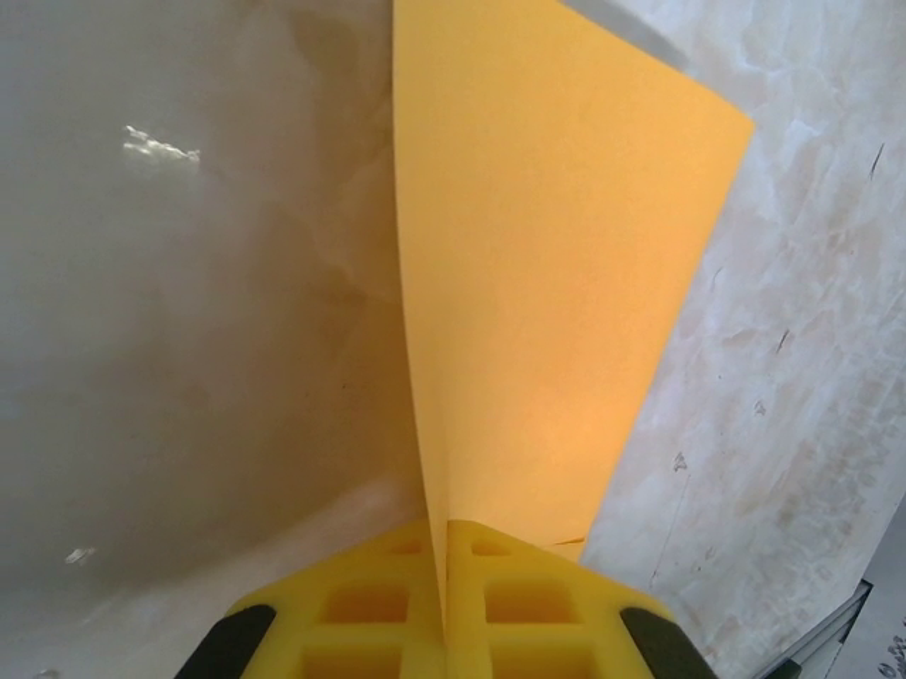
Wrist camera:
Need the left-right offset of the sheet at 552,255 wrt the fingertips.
Right: 0.8 in
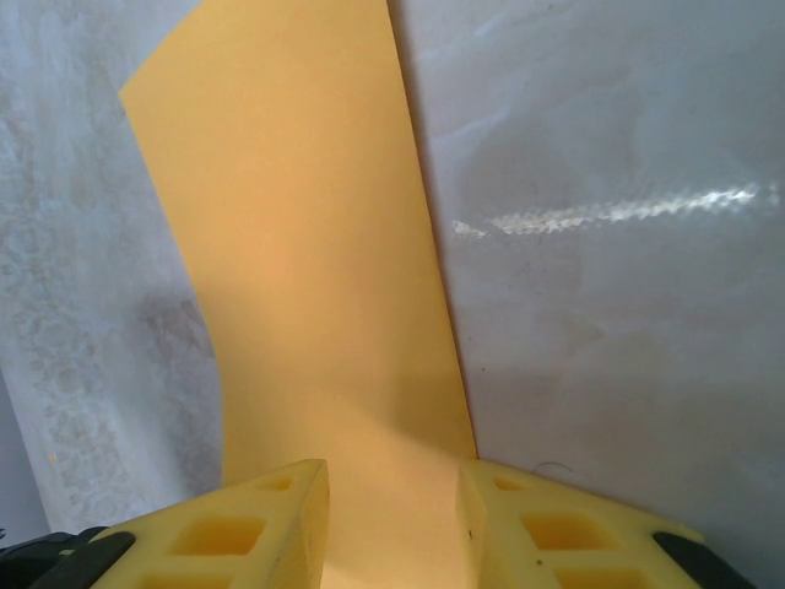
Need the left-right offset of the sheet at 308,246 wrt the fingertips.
Left: 0.8 in
